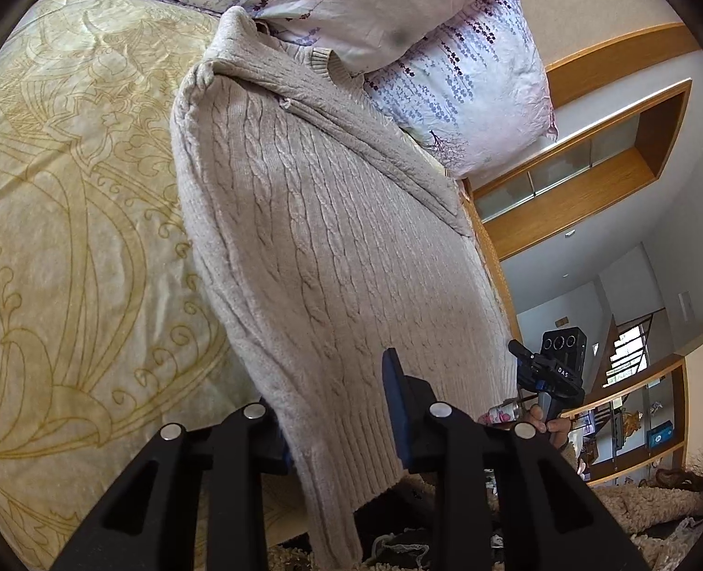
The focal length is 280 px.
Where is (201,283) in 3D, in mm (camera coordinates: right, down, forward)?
(-60, -1, 102)

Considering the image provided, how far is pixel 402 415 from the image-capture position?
80mm

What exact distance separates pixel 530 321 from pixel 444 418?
4.218m

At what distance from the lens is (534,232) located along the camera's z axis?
155.4 centimetres

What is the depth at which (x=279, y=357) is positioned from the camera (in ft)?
0.275

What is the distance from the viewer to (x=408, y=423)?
0.249 feet

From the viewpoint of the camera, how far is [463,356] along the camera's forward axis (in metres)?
0.255

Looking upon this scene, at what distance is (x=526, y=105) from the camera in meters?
0.431

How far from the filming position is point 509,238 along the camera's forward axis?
5.451 feet

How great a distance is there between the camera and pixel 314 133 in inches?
8.37

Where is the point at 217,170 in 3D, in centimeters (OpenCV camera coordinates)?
(-6.2, -5.4, 11.4)

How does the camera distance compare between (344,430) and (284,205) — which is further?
(284,205)

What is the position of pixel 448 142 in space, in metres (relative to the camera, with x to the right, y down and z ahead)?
(0.200, -0.296, 0.508)

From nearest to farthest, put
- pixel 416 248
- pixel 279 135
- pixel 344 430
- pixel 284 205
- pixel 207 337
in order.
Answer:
pixel 207 337
pixel 344 430
pixel 284 205
pixel 279 135
pixel 416 248

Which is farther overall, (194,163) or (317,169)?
(317,169)

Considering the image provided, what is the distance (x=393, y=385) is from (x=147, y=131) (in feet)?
0.540

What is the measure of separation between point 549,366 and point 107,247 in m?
0.437

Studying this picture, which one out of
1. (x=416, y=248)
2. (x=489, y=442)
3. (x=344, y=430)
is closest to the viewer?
(x=489, y=442)

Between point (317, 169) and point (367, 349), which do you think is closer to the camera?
point (367, 349)

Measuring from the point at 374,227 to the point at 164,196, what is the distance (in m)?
0.154

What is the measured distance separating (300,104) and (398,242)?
14.6cm

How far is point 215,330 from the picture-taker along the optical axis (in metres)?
0.100

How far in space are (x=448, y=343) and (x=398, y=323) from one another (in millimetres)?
81
